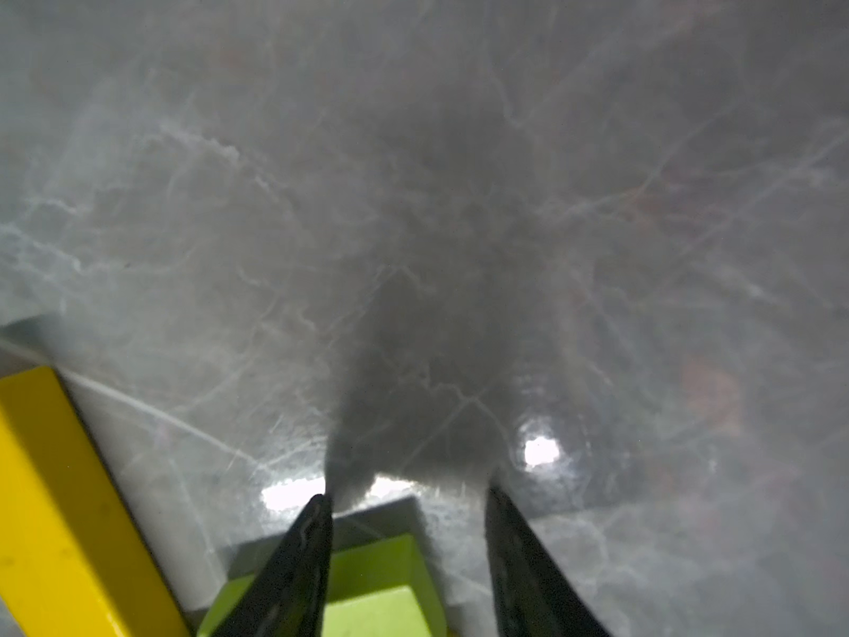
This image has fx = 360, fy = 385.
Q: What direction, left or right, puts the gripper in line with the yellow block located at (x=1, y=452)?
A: left
